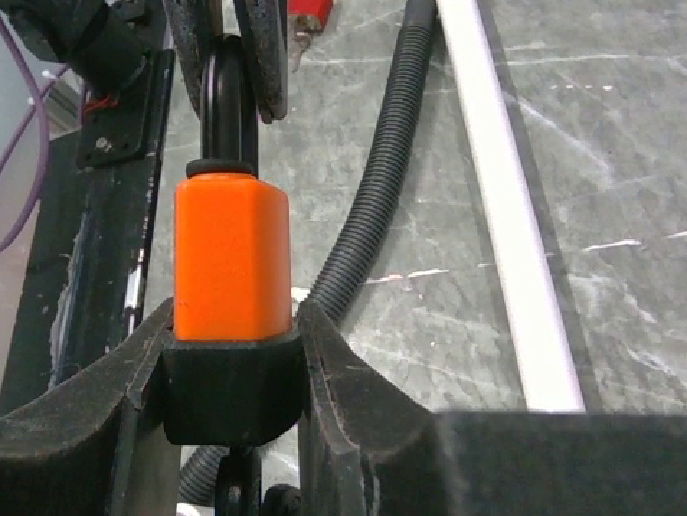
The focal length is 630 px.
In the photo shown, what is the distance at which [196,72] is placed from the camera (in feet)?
0.360

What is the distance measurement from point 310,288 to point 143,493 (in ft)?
0.961

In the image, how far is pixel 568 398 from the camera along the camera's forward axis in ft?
0.998

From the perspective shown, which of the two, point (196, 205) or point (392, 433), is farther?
point (196, 205)

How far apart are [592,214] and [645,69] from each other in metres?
0.098

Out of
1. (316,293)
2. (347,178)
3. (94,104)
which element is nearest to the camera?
(316,293)

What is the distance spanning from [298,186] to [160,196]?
122mm

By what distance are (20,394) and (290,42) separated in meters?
0.343

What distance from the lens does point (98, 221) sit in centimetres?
49.3

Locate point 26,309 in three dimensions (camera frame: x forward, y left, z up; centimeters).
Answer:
(47.7, 25.5, -4.1)

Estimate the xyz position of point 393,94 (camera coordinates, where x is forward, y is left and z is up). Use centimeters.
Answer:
(41.2, -3.2, 10.7)

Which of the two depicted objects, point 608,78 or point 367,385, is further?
point 608,78

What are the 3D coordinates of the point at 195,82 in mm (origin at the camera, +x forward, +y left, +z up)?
(111, 27, 32)

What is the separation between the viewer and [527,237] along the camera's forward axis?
0.341 meters

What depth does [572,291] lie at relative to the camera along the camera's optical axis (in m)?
0.348

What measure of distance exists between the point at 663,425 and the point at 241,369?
0.069m

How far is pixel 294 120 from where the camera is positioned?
0.464 m

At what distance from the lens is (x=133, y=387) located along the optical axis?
89 millimetres

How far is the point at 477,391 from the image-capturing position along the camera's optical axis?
34.4cm

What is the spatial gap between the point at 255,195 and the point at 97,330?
39.3 cm

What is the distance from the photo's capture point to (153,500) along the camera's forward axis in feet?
0.302

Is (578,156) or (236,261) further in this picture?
(578,156)

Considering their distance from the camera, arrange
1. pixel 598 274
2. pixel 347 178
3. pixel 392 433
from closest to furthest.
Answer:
pixel 392 433, pixel 598 274, pixel 347 178
